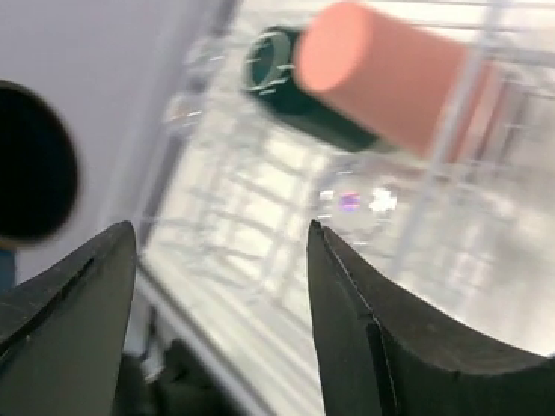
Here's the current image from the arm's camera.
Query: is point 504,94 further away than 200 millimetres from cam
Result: yes
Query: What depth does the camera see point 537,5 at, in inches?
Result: The depth is 16.8 inches.
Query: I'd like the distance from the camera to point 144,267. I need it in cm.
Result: Around 79.8 centimetres.
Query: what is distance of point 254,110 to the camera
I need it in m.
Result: Point 254,110 sits about 0.675 metres away.
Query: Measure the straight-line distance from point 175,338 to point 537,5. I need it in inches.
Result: Around 19.9 inches.
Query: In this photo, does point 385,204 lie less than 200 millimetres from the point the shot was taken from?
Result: no
